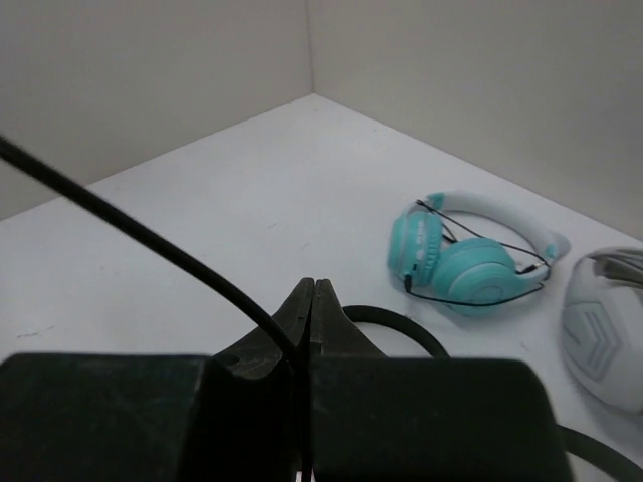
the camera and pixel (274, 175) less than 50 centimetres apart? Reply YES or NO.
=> NO.
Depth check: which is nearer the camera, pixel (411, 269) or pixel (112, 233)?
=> pixel (411, 269)
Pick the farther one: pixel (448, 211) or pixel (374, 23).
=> pixel (374, 23)
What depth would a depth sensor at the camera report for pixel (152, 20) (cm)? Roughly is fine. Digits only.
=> 60
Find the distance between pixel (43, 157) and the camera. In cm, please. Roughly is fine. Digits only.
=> 59
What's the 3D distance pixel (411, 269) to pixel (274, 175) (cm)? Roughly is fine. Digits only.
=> 31
